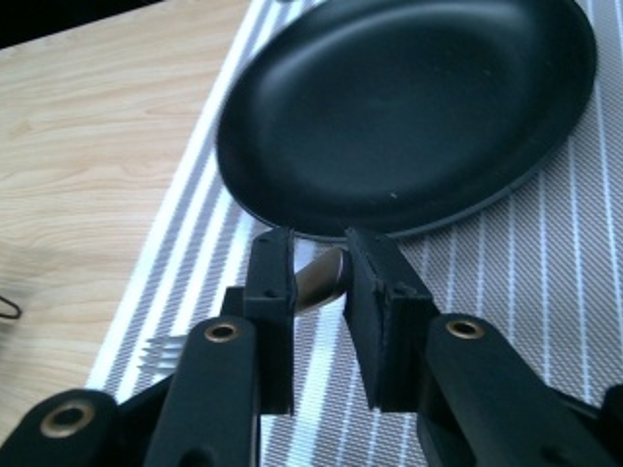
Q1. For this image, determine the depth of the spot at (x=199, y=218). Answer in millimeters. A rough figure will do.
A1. It's roughly 280 mm from the lens.

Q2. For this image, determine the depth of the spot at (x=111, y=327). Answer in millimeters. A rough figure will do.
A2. It's roughly 260 mm from the lens.

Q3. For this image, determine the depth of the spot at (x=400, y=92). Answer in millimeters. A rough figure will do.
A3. It's roughly 260 mm from the lens.

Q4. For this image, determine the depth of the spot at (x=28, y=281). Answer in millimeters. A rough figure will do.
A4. It's roughly 312 mm from the lens.

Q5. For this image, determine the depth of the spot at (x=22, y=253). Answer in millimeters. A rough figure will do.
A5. It's roughly 331 mm from the lens.

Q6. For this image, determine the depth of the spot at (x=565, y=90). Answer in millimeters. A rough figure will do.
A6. It's roughly 204 mm from the lens.

